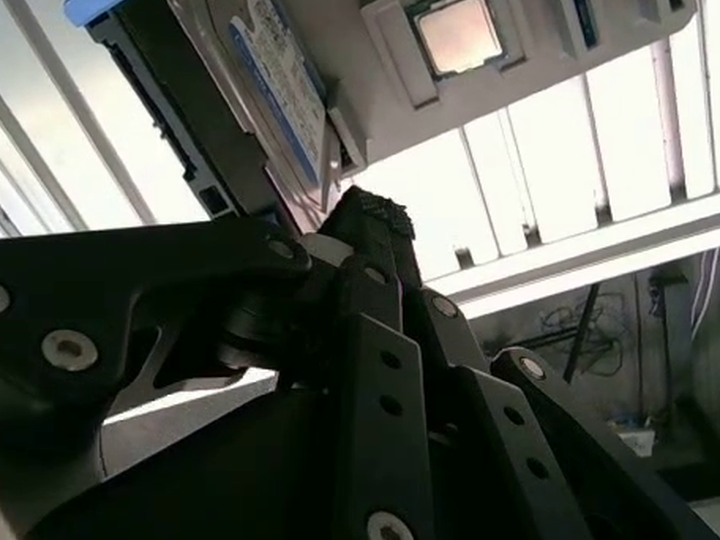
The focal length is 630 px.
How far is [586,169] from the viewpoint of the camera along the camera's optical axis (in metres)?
0.341

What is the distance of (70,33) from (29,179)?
0.088 m

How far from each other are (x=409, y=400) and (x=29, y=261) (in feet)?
0.177

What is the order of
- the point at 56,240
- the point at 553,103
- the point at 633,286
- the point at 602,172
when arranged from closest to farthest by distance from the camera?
the point at 56,240 < the point at 553,103 < the point at 602,172 < the point at 633,286

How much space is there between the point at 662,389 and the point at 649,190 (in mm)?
1364

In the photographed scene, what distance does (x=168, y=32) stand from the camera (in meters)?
0.149

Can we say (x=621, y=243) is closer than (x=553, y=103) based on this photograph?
No

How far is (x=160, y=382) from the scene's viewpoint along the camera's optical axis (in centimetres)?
10.0

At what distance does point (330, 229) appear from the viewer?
151 millimetres

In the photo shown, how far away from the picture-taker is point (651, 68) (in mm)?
312

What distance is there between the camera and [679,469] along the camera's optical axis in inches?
64.72

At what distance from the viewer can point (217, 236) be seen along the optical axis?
10.5cm

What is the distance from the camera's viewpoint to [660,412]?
159.0cm

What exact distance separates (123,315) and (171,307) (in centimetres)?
1.4

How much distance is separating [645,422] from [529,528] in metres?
1.718

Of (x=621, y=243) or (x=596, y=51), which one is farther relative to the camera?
(x=621, y=243)

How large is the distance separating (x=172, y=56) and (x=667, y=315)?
141.1 cm

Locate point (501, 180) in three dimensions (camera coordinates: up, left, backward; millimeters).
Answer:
(48, -76, -343)

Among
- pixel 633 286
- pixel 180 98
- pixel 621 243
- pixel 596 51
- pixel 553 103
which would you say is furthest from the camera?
pixel 633 286

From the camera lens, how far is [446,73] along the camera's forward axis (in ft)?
0.974

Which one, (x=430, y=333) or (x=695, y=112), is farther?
(x=695, y=112)

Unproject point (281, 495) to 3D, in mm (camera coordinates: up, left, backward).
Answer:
(-26, 9, -71)

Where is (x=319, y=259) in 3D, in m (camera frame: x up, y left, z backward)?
(0.002, 0.008, -0.125)
